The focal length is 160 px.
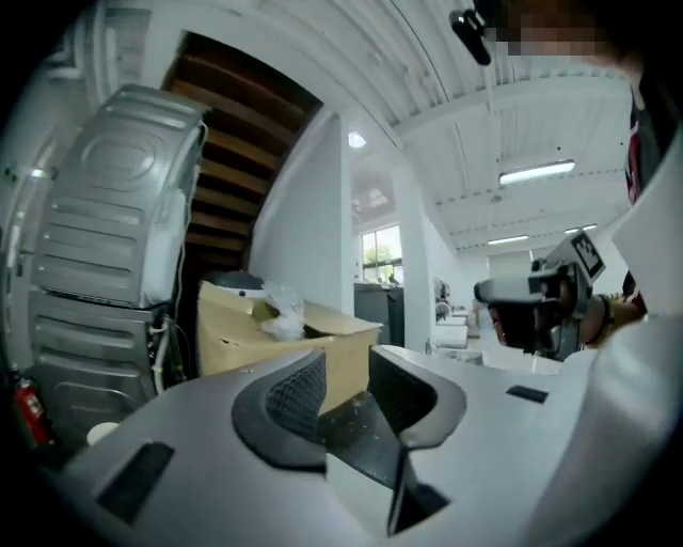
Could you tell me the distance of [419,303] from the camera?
1.380 meters

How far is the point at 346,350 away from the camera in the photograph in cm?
48.8

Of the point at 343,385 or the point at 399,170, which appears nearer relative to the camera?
the point at 343,385

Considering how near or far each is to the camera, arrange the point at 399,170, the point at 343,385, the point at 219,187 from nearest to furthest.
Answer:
the point at 343,385, the point at 219,187, the point at 399,170

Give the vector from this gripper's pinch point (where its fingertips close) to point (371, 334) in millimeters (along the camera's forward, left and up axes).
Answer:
(471, -101, -187)

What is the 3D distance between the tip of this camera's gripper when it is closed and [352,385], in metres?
0.528

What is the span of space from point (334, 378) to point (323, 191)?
1105 mm

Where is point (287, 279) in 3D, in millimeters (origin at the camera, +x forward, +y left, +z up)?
(1266, 450, -64)

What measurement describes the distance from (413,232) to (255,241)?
195.7 cm

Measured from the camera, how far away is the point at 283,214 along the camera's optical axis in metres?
1.504

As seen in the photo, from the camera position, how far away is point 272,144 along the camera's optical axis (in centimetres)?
120.1

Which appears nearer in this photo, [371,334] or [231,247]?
[371,334]

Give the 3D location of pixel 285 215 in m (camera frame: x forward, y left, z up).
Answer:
(1.461, 0.556, 0.544)

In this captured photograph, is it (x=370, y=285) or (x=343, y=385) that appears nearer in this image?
(x=343, y=385)

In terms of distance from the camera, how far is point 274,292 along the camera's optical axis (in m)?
0.525

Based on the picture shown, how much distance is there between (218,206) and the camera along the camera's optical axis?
4.465ft

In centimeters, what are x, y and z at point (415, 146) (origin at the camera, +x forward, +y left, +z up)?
(155.2, -87.0, 149.6)

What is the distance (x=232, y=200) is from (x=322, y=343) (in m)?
1.775

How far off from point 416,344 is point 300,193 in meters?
1.727

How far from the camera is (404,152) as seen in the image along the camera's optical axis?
1.506 m

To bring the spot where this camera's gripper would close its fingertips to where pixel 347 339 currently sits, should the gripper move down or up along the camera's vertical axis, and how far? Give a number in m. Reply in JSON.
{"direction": "down", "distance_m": 0.163}

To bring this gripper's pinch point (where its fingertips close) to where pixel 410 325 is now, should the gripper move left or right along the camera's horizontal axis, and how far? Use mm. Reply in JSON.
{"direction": "right", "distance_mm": 626}

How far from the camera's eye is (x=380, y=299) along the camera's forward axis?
1.316 m

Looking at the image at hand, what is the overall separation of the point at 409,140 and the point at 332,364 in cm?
207.8

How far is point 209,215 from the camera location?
142.2 centimetres

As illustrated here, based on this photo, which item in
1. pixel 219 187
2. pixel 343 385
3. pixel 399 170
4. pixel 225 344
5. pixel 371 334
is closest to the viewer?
pixel 225 344

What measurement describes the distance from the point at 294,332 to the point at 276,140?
5.242 ft
